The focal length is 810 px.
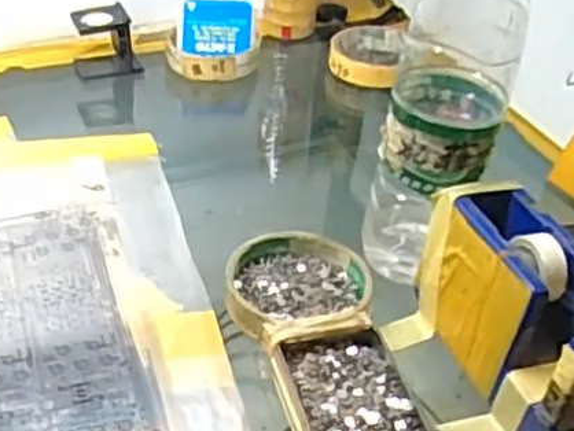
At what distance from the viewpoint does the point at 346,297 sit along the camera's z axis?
48.1 centimetres

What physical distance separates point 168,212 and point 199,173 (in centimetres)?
36.1

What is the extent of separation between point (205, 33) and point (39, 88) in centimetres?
15.7

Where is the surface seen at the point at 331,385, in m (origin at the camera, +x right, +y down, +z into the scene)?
(0.023, 0.089, 0.422)

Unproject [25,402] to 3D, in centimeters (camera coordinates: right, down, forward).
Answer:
(-12.9, 9.3, 38.5)

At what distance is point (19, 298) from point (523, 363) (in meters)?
0.274

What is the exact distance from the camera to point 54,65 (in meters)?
0.727

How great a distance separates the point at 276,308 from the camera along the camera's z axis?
1.543 ft

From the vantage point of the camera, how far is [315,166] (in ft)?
3.205

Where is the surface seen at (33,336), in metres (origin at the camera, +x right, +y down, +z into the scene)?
(-0.137, 0.065, 0.424)

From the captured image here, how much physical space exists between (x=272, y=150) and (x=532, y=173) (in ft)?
0.997

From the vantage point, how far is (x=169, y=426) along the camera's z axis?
0.383 metres

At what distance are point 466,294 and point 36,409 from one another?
23.1cm

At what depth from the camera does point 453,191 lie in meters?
0.449

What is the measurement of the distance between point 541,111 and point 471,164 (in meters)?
0.251

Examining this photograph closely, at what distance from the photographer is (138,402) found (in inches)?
15.45

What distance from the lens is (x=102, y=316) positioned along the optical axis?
0.443 metres

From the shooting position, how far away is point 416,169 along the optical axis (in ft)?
1.510
